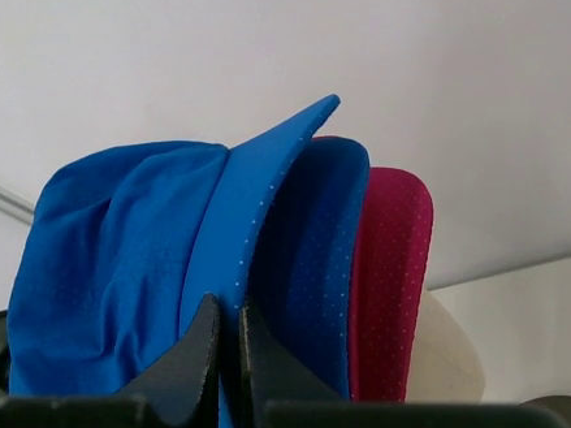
Query: Is the surface at column 310, row 1 more remote from the camera than the surface at column 554, row 169?
Result: no
Query: Give the pixel coordinates of a magenta cap.
Result: column 390, row 282
